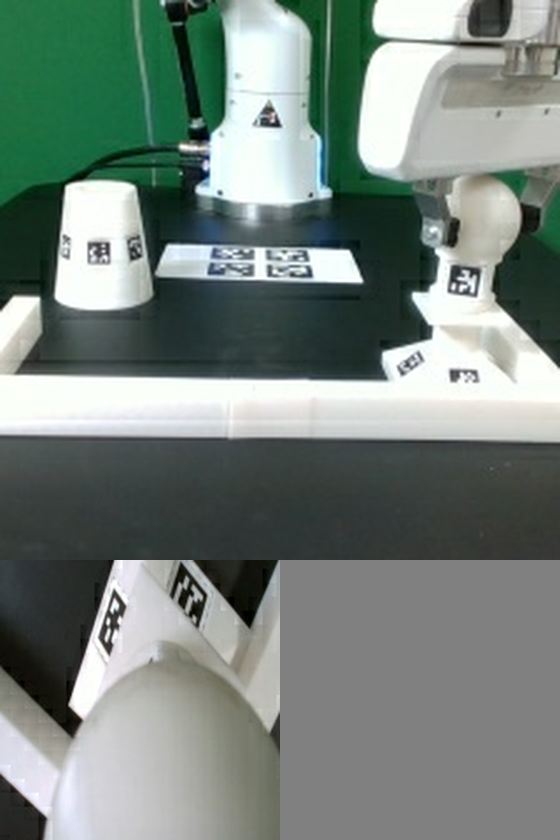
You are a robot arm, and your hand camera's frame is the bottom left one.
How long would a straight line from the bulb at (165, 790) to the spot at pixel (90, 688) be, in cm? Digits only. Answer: 12.9
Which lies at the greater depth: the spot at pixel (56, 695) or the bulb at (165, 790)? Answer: spot at pixel (56, 695)
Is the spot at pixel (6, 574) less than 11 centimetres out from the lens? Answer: No
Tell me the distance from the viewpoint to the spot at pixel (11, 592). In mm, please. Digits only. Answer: 183
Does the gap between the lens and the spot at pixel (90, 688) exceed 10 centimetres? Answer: Yes
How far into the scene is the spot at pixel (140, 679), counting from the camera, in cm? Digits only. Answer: 6.1
